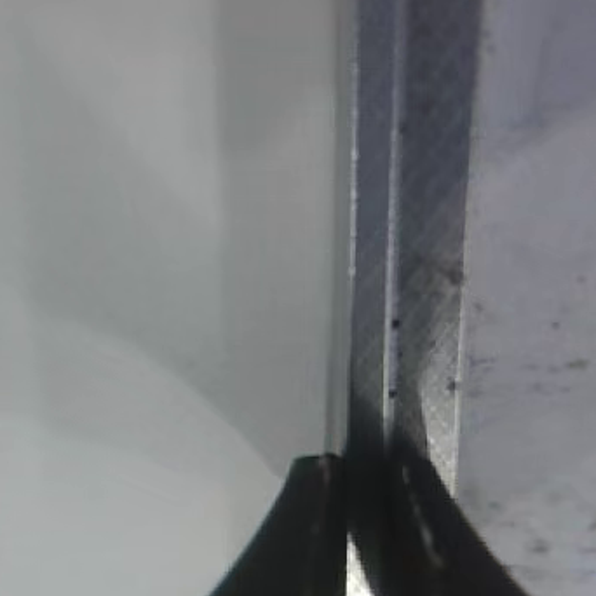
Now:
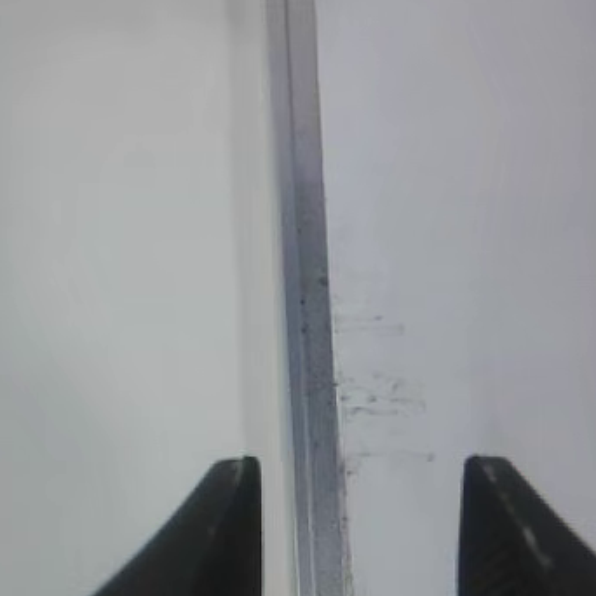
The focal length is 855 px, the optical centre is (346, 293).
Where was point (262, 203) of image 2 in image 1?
out of view
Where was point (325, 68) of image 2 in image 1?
out of view
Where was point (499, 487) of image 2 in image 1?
on the gripper
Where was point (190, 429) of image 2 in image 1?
[106, 557]
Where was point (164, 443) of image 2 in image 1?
[44, 586]
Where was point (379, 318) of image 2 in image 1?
[589, 325]
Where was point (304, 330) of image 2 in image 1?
[396, 346]
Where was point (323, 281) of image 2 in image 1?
[459, 224]
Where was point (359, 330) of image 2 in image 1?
[537, 353]
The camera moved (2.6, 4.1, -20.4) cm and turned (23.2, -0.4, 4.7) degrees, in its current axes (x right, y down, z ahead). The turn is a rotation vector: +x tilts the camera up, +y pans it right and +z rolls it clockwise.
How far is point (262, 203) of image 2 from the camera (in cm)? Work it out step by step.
Same point in image 1: out of view, so can't triangulate
Depth by eye ≈ 32.2 cm
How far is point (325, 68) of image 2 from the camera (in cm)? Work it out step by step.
Same point in image 1: out of view, so can't triangulate
Depth by eye ≈ 32.8 cm
